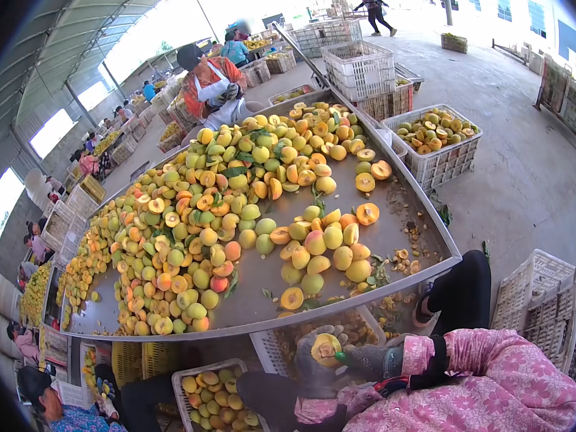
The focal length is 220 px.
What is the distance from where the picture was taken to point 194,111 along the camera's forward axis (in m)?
1.261

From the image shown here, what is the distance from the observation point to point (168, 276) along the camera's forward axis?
0.641m

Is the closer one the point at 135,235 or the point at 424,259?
the point at 424,259

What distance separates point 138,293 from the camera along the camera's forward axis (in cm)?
65.2

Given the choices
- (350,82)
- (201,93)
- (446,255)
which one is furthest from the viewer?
(201,93)

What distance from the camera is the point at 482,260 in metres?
0.368

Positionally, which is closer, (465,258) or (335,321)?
(465,258)

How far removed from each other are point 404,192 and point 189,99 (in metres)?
1.360

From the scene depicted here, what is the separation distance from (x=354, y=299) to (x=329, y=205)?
0.321 meters

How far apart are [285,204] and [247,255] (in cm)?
23.1

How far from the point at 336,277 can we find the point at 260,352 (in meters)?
0.331

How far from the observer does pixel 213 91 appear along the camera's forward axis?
125.6 cm

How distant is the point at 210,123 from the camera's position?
1.392 metres

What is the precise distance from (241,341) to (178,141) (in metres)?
1.921

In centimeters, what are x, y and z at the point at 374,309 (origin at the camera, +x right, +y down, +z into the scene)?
(35.0, 38.1, 80.1)

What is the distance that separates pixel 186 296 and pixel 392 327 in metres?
0.763

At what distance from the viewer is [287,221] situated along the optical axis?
0.798 m

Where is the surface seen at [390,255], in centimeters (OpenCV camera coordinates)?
(26.7, 10.1, 52.6)

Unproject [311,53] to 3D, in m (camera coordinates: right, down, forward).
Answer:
(0.170, -1.347, 1.465)

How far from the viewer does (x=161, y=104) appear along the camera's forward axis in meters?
2.974

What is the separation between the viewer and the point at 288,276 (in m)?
0.564

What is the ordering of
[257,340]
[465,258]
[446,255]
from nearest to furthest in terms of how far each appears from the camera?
[465,258] < [446,255] < [257,340]
